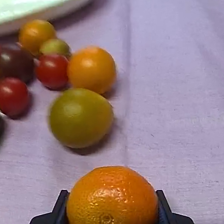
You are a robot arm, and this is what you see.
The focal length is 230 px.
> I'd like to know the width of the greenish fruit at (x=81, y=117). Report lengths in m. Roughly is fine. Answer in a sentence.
The greenish fruit at (x=81, y=117) is approximately 0.04 meters in width.
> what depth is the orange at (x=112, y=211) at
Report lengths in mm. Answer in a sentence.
The orange at (x=112, y=211) appears at a camera distance of 96 millimeters.
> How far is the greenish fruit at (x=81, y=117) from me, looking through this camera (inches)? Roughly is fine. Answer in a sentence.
The distance between the lens and the greenish fruit at (x=81, y=117) is 5 inches.
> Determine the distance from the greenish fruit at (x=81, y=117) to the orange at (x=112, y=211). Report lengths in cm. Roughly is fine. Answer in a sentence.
A string stretched from the greenish fruit at (x=81, y=117) to the orange at (x=112, y=211) would measure 6 centimeters.
